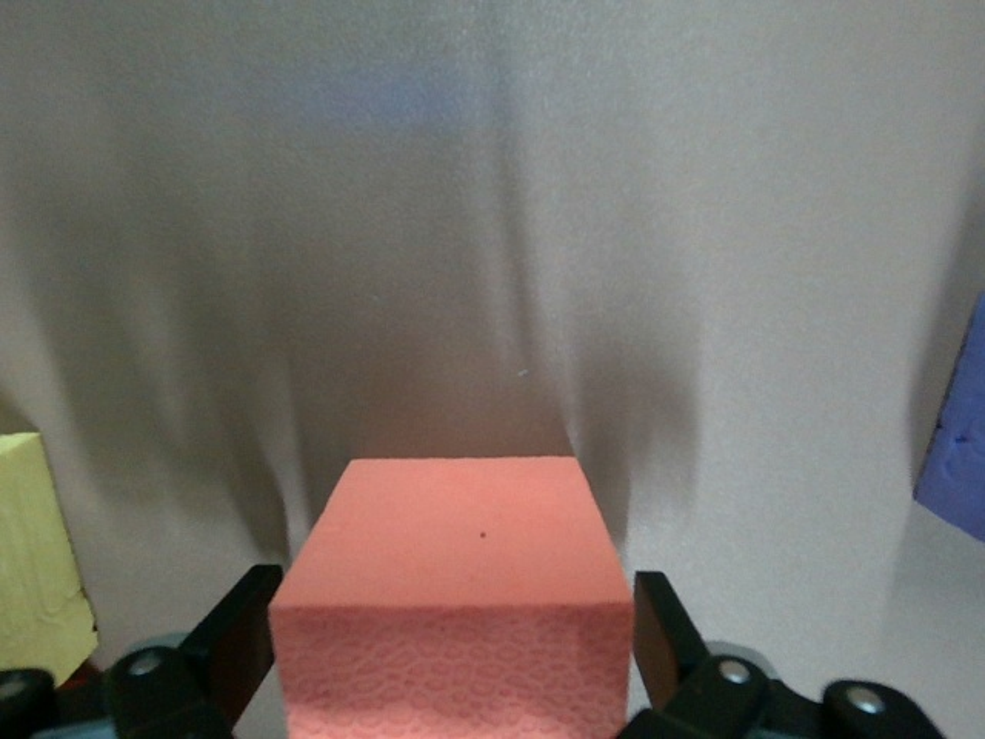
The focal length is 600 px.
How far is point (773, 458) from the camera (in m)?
0.16
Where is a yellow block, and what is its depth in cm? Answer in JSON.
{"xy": [46, 615], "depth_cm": 14.8}
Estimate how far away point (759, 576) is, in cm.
16.5
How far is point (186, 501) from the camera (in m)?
0.15
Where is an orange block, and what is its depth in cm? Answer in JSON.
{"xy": [453, 601], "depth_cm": 9.8}
